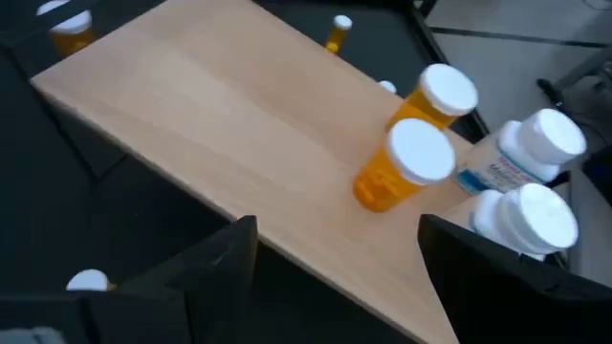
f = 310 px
Is the closest approach of the TCP's axis to the white cap located at [419, 147] within 4 cm? Reply YES or NO.

NO

The bottle located at [519, 157], left of the hand or right of it?

right

Please estimate how far the white cap located at [419, 147] lies ahead of the gripper tips along its pointing axis. Round it.

9 cm

With 6 cm more along my pointing direction, would I still be short of the bottle located at [519, 157]? Reply YES or NO.

YES

